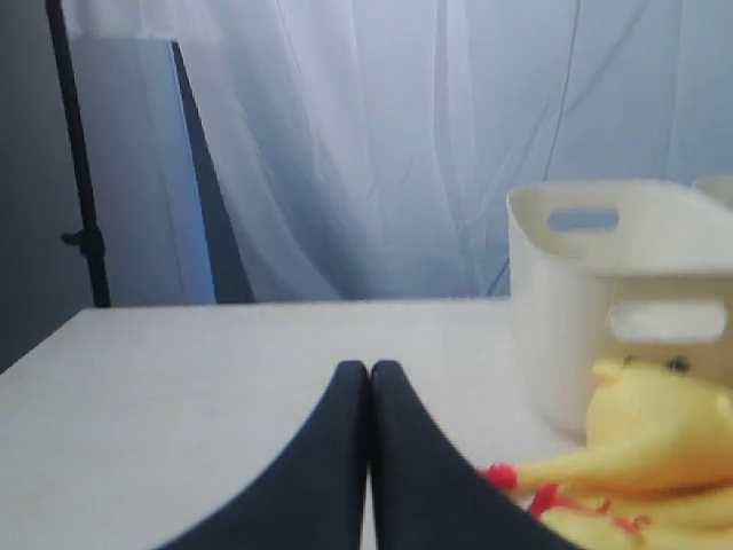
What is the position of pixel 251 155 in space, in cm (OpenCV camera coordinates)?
(-18.3, -15.2, 90.9)

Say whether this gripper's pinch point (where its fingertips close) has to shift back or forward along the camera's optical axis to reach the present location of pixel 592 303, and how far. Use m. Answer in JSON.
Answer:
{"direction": "forward", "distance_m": 0.289}

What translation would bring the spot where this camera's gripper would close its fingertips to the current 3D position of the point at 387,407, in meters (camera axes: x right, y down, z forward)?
(0.002, -0.005, -0.025)

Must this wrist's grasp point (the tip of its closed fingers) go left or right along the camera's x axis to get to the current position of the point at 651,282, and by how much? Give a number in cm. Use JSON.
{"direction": "right", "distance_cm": 19.7}

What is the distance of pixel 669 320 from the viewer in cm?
43.0

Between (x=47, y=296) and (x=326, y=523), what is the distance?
1087mm

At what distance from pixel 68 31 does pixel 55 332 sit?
0.438 m

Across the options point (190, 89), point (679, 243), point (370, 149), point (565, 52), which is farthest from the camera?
point (190, 89)

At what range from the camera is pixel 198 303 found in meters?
1.064

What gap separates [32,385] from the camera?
0.578m

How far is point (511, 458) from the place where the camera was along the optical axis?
444 millimetres

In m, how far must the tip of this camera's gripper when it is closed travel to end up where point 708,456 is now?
0.332

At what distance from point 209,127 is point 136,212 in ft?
0.747

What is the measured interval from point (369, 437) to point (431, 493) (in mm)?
30

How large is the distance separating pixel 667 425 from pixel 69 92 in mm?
790

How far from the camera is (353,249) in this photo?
0.904 meters

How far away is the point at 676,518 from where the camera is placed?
1.150 ft

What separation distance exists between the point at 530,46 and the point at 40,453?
0.704 meters

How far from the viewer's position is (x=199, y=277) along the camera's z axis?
1055 millimetres

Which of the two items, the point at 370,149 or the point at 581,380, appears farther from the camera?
the point at 370,149

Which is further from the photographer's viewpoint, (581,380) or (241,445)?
(241,445)

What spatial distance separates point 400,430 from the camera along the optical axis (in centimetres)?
8.7

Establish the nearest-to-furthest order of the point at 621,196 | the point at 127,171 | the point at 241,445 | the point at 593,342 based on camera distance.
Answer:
1. the point at 593,342
2. the point at 241,445
3. the point at 621,196
4. the point at 127,171

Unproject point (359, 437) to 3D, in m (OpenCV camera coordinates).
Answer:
(-0.001, 0.029, 0.088)

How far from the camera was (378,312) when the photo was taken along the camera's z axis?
696mm

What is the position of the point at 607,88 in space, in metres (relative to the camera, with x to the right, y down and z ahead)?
(0.320, -0.212, 0.751)

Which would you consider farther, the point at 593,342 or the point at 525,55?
the point at 525,55
